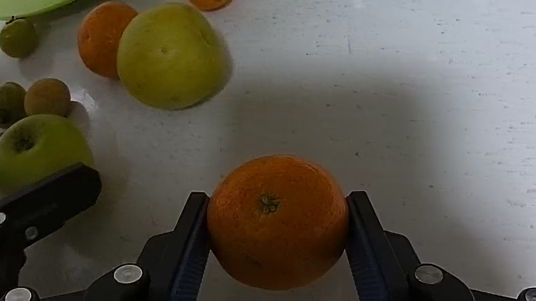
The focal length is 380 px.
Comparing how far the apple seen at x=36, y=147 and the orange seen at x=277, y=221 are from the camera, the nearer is the orange.
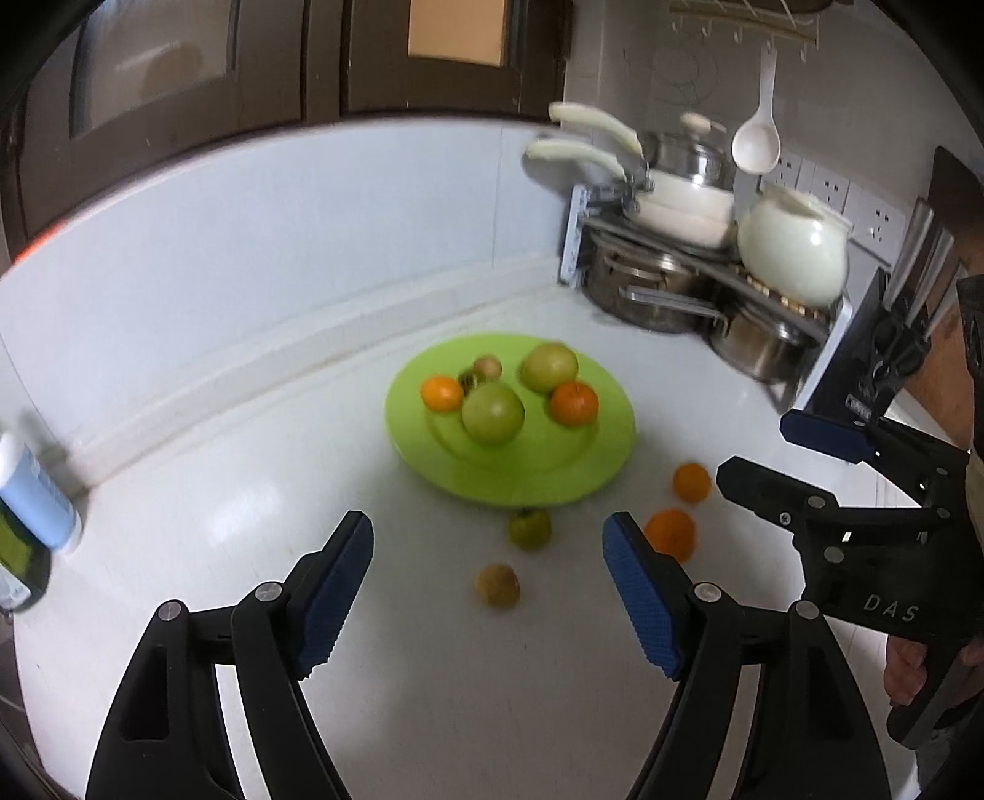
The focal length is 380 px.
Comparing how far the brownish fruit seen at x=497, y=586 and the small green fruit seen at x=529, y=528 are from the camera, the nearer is the brownish fruit.
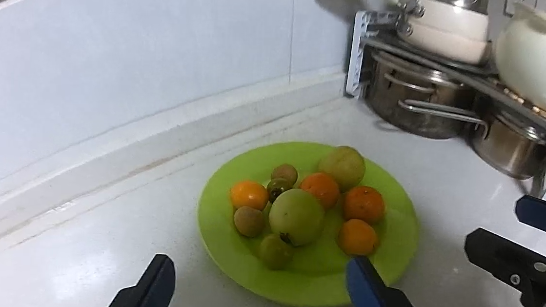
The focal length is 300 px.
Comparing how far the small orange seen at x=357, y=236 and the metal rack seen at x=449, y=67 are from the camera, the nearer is the small orange.
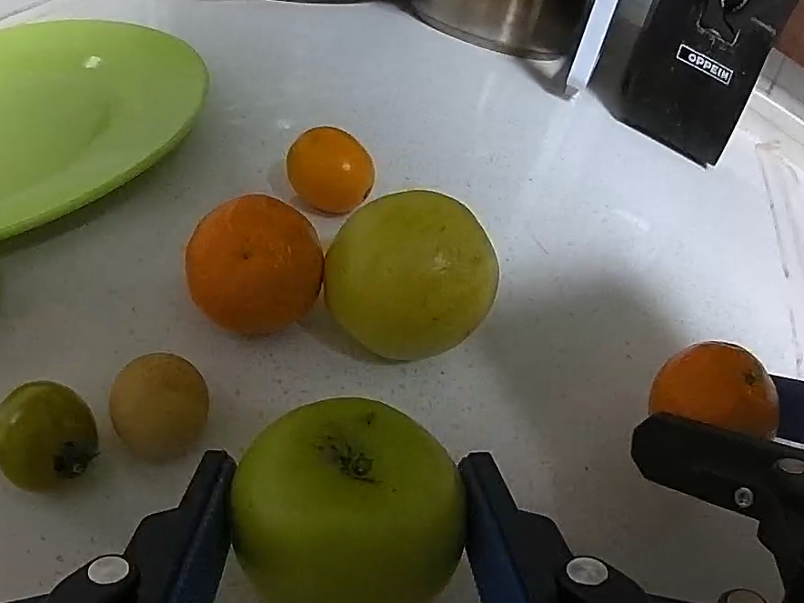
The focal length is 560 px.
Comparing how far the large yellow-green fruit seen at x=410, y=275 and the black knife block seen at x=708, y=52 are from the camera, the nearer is the large yellow-green fruit.
